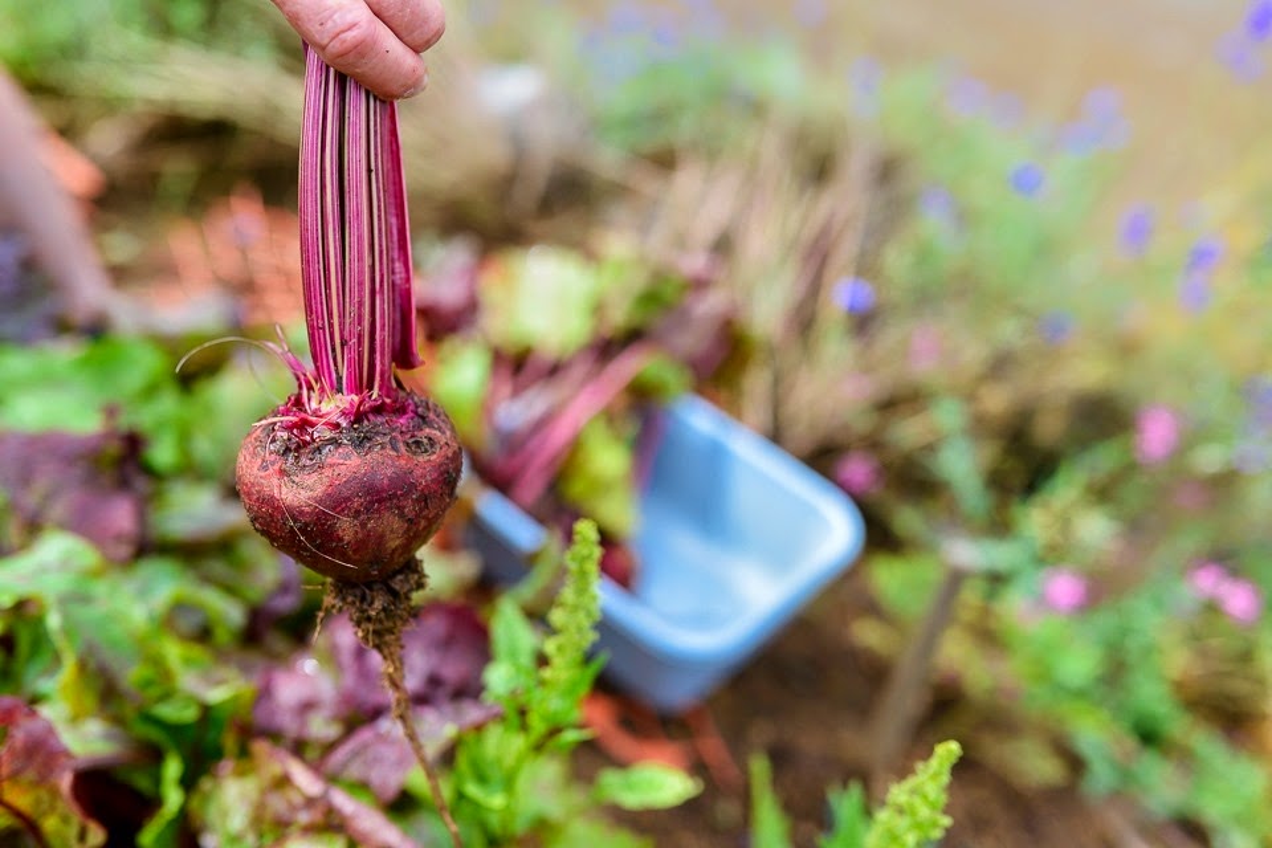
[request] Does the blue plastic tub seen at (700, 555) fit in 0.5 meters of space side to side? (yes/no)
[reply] yes
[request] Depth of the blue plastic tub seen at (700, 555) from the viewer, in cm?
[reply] I'd estimate 91.9 centimeters.
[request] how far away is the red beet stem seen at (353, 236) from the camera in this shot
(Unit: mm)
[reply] Its depth is about 351 millimeters.
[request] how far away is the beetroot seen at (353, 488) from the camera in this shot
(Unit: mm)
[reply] The camera is 358 millimeters from the beetroot seen at (353, 488).
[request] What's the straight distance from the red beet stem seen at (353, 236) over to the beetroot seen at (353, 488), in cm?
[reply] roughly 8.3 centimeters
